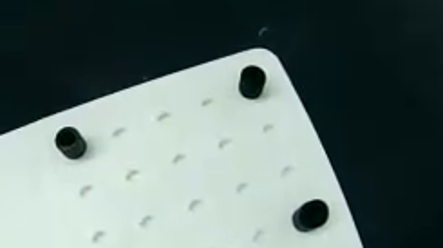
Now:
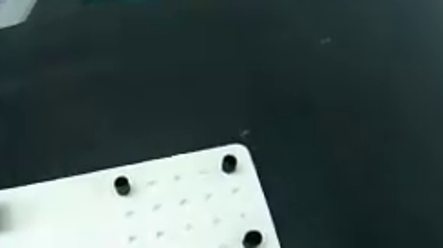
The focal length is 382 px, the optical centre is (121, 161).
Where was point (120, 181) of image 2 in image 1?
[66, 136]
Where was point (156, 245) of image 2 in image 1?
[142, 242]
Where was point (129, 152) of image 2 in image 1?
[81, 85]
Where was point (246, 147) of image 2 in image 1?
[273, 53]
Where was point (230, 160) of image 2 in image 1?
[254, 74]
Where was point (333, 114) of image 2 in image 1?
[386, 1]
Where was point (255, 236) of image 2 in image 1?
[316, 209]
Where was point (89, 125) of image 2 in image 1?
[18, 53]
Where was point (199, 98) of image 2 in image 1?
out of view
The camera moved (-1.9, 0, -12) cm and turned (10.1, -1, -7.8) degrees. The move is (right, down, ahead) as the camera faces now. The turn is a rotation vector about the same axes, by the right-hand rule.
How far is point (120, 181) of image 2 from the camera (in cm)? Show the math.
Same point in image 1: (66, 136)
Lens distortion: small
Without the rotation = (66, 136) rotated by (-10.1, 1, 7.8) degrees = (72, 197)
Parallax in x = 72 − 120 = -48 px
Pixels from centre = 72 − 121 = -49 px
Depth = (focal length × move right − pixels from centre × move ahead) ÷ parallax = (382 × (-1.9) − (-49) × (-12)) ÷ (-48) = (-725.8 − 588) ÷ (-48) = -1313.8 ÷ (-48) = 27.4 cm
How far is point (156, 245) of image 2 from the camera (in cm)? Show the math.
Same point in image 1: (142, 242)
Lens distortion: small
Without the rotation = (142, 242) rotated by (-10.1, 1, 7.8) degrees = (133, 319)
Parallax in y = 319 − 245 = 74 px
Pixels from centre = 319 − 161 = 158 px
Depth = (focal length × move down − pixels from centre × move ahead) ÷ parallax = (382 × 0 − 158 × (-12)) ÷ 74 = (0 − (-1896)) ÷ 74 = 1896 ÷ 74 = 25.6 cm
